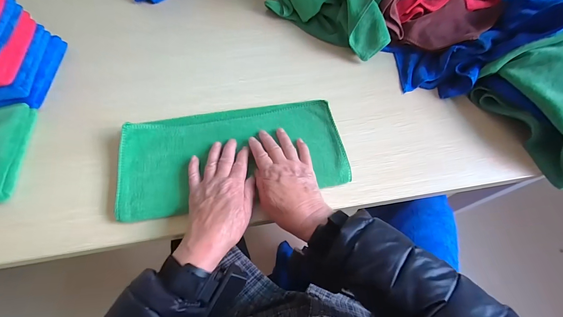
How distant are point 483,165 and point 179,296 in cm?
47.9

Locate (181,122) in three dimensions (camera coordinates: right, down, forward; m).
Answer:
(-0.168, -0.060, 0.434)

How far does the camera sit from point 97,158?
410mm

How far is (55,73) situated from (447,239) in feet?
2.675

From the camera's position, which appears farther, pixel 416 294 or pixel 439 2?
pixel 439 2

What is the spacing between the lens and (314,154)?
40.7 centimetres

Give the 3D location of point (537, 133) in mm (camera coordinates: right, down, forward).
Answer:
(403, -40, 406)

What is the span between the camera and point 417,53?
51.1cm

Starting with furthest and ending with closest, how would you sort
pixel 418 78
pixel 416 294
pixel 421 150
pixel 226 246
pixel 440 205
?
pixel 440 205 → pixel 418 78 → pixel 421 150 → pixel 226 246 → pixel 416 294

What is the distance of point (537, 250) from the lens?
0.753 metres

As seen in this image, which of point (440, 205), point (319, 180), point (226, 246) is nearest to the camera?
point (226, 246)

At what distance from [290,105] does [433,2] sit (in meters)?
0.367

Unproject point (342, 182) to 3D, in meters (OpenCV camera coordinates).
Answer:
(0.090, 0.036, 0.379)

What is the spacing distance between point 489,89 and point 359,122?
0.240 m

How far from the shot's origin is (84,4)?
1.890 feet

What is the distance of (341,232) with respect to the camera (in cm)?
27.2

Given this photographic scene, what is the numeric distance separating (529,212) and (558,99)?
52.9cm

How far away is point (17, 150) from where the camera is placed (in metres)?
0.408

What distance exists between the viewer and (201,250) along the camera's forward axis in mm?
291

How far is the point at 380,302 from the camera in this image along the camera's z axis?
25.2cm

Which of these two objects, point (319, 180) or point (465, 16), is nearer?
point (319, 180)

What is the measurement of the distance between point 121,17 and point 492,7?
2.526 feet

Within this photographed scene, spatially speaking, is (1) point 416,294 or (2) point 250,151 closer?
(1) point 416,294
